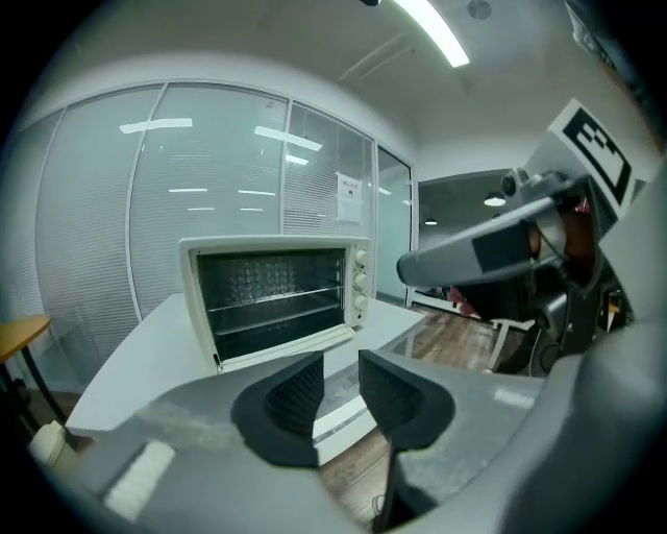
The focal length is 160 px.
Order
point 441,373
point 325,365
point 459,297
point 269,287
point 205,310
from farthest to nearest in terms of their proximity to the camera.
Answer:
point 269,287 > point 325,365 > point 205,310 > point 459,297 > point 441,373

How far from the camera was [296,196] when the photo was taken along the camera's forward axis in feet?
3.869

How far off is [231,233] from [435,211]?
483.7cm

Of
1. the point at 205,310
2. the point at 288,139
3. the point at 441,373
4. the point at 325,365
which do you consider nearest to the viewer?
the point at 441,373

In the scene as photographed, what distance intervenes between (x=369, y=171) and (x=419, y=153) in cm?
142.6

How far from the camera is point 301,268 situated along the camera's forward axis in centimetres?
57.4

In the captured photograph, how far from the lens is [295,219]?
3.944 ft

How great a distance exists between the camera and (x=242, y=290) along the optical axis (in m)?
0.459

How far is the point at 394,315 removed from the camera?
546mm

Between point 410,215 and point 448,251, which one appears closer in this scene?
point 448,251

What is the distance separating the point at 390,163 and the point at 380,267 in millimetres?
1476

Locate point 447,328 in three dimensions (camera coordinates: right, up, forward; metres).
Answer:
(1.388, -0.731, 1.688)

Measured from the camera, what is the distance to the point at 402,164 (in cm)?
206.1

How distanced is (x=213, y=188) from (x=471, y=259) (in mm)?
1295

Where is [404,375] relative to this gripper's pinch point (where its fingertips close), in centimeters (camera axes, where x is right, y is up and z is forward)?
(2.6, -0.1, -4.2)

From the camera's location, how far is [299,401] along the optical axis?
0.075 meters

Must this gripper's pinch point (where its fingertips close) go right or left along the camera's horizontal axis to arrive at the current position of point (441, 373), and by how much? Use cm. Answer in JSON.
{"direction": "right", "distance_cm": 4.3}

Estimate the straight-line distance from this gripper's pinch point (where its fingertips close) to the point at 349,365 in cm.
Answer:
24.8

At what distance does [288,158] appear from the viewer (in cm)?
108.4

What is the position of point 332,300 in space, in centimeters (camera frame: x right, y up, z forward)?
(-1.3, -8.8, 44.2)

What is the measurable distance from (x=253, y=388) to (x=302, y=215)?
4.278 feet

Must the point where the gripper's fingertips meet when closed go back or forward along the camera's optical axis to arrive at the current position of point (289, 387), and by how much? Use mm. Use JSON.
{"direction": "back", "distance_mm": 42}

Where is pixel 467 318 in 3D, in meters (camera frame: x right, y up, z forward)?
(1.878, -0.703, 1.849)

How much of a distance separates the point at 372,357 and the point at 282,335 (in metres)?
0.318

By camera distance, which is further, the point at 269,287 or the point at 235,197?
the point at 235,197

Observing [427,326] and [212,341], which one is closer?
[212,341]

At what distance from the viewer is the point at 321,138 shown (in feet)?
3.998
